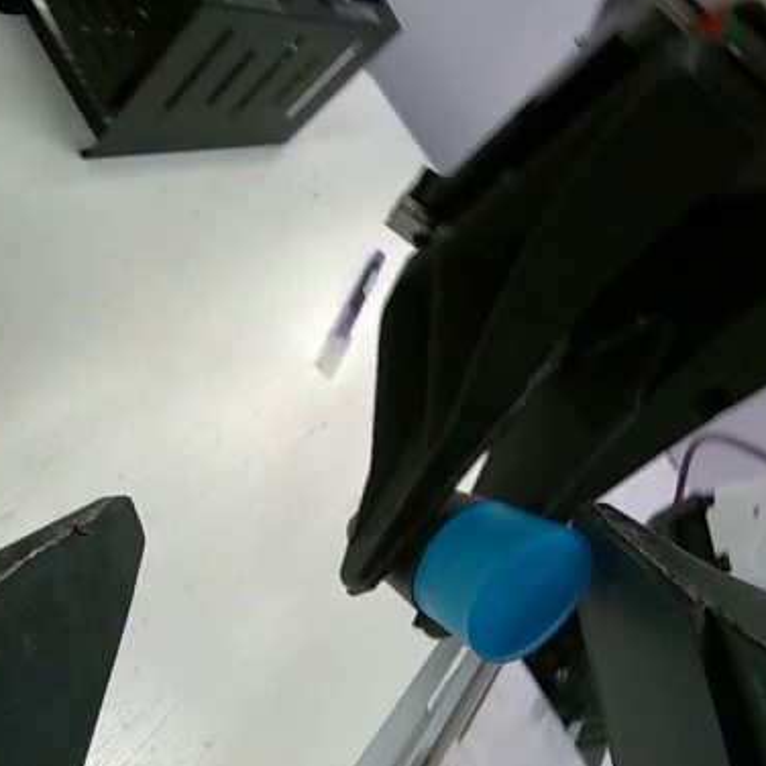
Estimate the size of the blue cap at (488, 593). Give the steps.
Actual size ≈ 2.5 cm
Edges: (457, 634), (546, 519)
Apparent size = √((546 - 457)² + (634 - 519)²) = 145 px
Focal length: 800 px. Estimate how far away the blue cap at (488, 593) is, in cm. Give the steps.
Depth = focal length × actual size / apparent size = 800 × 2.5 / 145 = 13.8 cm
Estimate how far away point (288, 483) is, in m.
0.48
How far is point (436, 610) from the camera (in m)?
0.15
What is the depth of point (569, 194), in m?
0.14
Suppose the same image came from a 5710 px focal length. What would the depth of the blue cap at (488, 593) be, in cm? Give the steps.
Depth = focal length × actual size / apparent size = 5710 × 2.5 / 145 = 98.4 cm
